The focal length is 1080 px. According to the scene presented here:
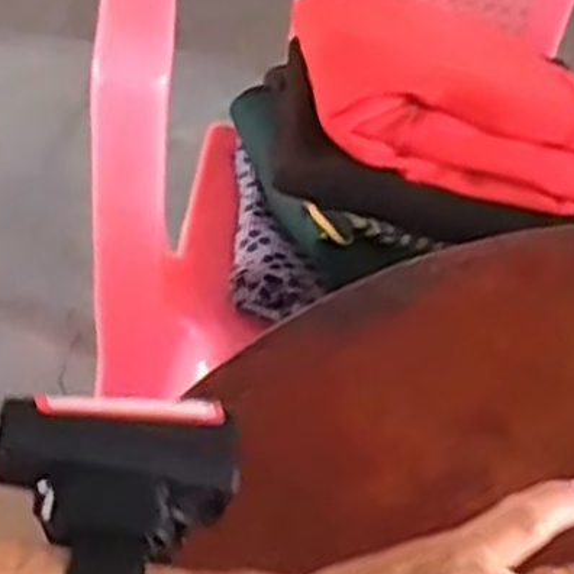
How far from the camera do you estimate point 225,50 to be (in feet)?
5.922

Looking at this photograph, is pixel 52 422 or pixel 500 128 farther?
pixel 500 128

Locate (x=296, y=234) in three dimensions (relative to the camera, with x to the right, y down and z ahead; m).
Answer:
(0.006, -0.036, 0.746)

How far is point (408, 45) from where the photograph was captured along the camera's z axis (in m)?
0.744

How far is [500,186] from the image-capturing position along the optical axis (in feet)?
2.407

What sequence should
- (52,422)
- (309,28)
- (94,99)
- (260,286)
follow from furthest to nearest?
1. (309,28)
2. (260,286)
3. (94,99)
4. (52,422)

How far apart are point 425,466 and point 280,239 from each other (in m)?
0.304

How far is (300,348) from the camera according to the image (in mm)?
514

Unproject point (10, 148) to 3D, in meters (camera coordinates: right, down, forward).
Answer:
(-0.396, -0.199, 1.533)

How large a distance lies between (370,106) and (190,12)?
3.762 feet

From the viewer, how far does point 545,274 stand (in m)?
0.580

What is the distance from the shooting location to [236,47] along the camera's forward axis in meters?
1.809

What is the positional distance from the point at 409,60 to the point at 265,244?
155mm

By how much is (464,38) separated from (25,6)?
1031mm

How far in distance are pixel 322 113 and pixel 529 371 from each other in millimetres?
264

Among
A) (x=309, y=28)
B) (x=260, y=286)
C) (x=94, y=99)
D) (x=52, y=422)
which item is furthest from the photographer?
(x=309, y=28)

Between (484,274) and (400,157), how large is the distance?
0.170 m

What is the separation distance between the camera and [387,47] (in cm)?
74.4

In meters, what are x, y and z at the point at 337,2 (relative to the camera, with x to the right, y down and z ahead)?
(0.035, -0.206, 0.803)

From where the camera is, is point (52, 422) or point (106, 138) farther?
point (106, 138)

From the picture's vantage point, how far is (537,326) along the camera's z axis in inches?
21.50

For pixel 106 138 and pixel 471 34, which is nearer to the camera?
pixel 106 138

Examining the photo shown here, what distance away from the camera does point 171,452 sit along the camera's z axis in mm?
304
